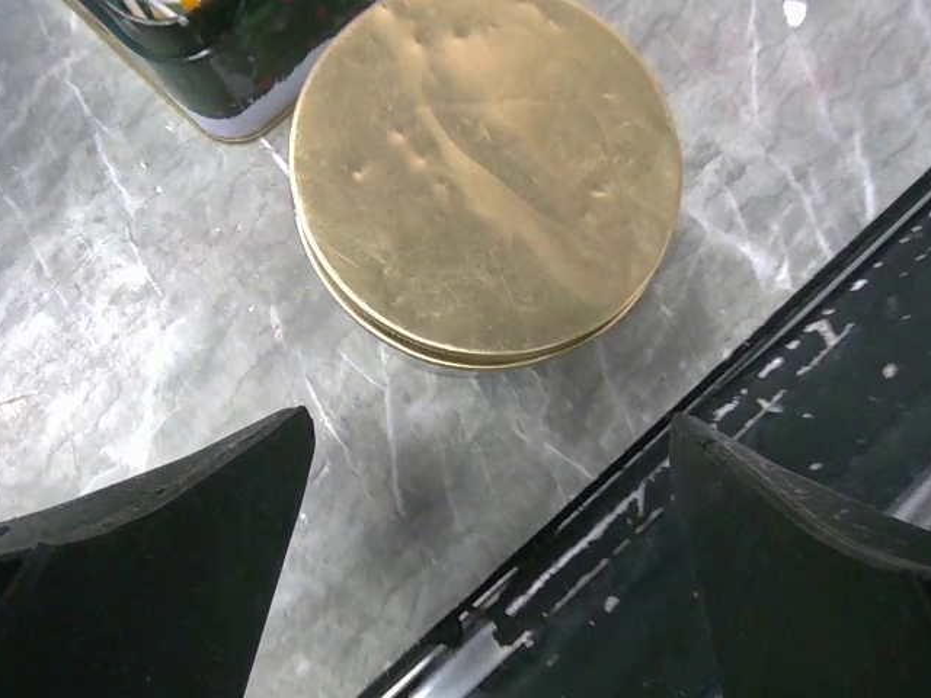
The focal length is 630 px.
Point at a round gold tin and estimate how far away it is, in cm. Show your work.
Location: (488, 175)
Endpoints: (291, 185), (681, 185)
Size in the image = 681 − 291 = 390 px
True size ≈ 8.1 cm
Distance = focal length × true size ÷ size in the image = 630 × 8.1 ÷ 390 = 13.1 cm
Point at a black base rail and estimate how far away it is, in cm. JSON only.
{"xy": [917, 364], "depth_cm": 20.7}
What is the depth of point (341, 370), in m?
0.19
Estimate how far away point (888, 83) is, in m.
0.22
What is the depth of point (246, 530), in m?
0.11
